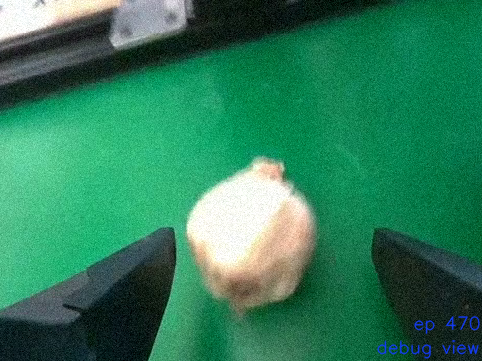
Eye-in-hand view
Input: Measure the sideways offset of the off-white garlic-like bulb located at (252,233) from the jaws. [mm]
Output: left 9 mm
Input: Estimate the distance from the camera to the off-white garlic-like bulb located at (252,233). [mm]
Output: about 97 mm
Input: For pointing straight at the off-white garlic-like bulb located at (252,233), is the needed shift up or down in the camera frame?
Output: up
